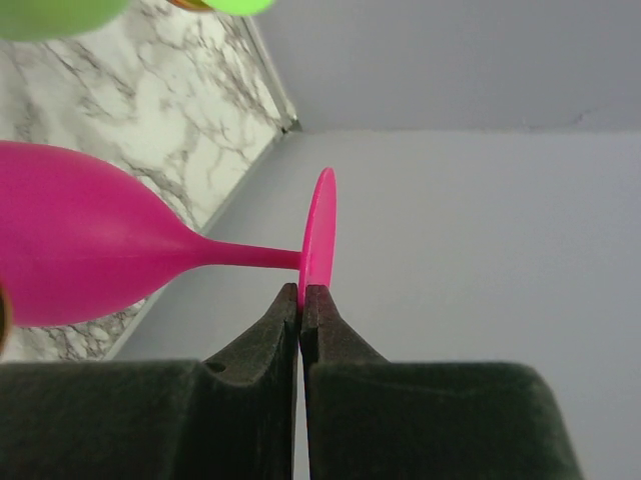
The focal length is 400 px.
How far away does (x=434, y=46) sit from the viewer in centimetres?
46.4

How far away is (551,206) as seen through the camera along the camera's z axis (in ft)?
1.36

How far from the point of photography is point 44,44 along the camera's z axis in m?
0.33

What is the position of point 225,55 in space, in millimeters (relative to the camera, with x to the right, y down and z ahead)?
(-123, -237, 498)

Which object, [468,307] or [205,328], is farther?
[205,328]

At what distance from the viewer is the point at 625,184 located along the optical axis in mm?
400

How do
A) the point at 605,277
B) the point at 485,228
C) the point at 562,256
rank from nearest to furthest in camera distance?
the point at 605,277 → the point at 562,256 → the point at 485,228

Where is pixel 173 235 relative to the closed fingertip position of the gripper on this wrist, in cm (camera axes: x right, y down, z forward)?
(-5.2, -2.1, 0.5)

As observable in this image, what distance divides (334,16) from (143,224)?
1.464 ft

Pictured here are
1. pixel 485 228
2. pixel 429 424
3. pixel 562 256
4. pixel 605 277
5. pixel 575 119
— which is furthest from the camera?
pixel 575 119

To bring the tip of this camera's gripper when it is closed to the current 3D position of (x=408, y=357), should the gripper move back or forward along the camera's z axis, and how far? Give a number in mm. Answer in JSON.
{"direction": "forward", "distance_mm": 215}

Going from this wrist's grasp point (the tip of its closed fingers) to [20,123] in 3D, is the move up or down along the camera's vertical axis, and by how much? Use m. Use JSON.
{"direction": "up", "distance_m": 0.117}

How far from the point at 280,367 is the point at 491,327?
32.9 centimetres

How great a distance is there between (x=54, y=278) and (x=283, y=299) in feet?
0.26

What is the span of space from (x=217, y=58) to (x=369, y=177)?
0.806 feet

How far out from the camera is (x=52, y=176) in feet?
0.45

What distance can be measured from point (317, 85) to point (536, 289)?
0.41m

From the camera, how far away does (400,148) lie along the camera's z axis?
55.9 centimetres

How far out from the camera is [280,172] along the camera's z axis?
0.62 metres

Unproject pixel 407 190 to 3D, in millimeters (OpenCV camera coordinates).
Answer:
(108, -65, 502)

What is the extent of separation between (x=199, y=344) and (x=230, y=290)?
74mm

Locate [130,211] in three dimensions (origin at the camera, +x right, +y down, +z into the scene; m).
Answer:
(-0.072, -0.011, 0.147)

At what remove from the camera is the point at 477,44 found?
44.0cm

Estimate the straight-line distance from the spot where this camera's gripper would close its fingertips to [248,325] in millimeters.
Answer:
313

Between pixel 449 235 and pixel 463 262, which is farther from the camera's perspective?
pixel 449 235

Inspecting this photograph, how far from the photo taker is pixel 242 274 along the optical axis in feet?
1.61
